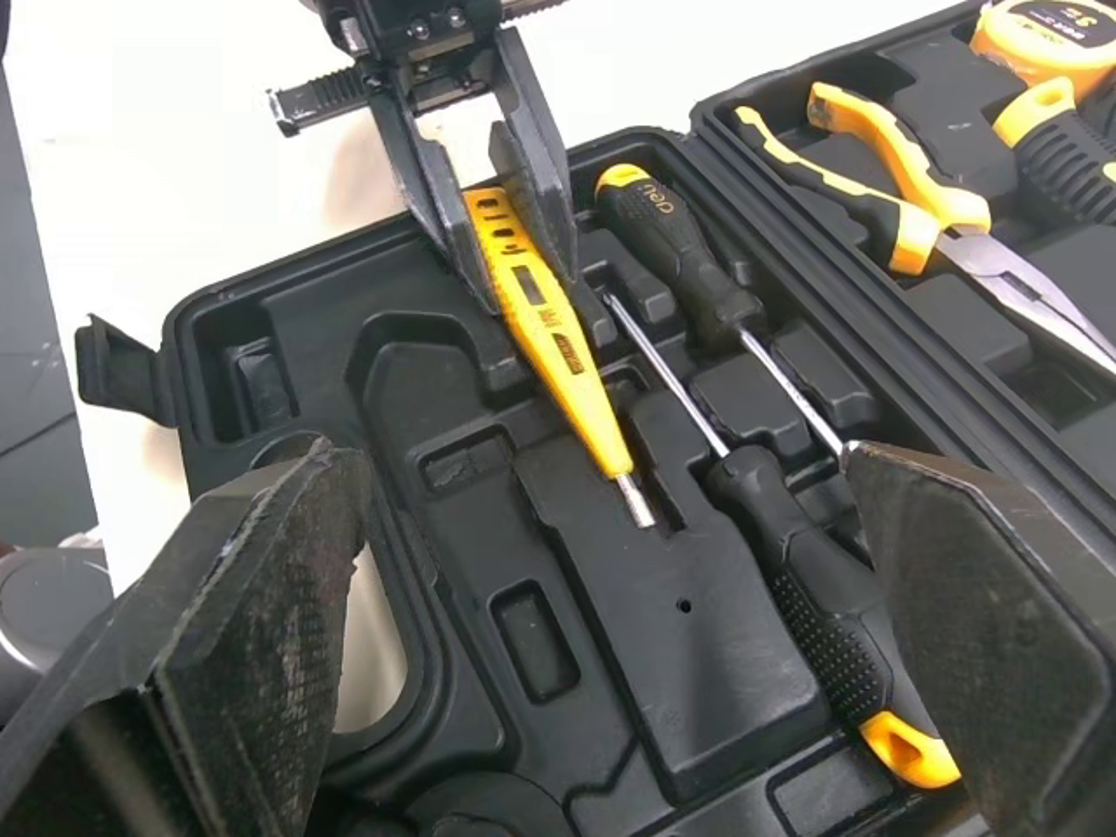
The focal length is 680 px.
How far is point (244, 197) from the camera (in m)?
0.271
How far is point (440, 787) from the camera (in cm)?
14.3
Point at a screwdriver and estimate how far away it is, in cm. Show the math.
Pixel: (541, 318)
Opposite edges: (536, 370), (587, 345)
Size in pixels = √((587 - 536)² + (370 - 345)²) = 57 px
Actual size ≈ 1.6 cm
Depth = focal length × actual size / size in pixels = 680 × 1.6 / 57 = 19.1 cm
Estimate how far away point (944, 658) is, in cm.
7.7
